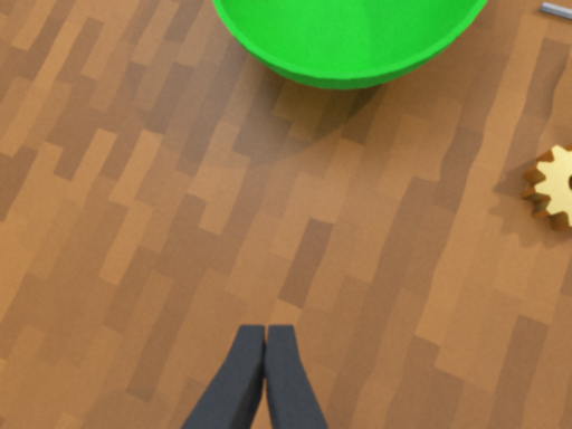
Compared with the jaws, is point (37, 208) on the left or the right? left
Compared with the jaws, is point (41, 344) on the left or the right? left
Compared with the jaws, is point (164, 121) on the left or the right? left
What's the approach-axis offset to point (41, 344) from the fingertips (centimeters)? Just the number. 5.0
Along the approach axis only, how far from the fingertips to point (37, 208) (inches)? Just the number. 3.3
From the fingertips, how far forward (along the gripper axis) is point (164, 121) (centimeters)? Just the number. 10.2
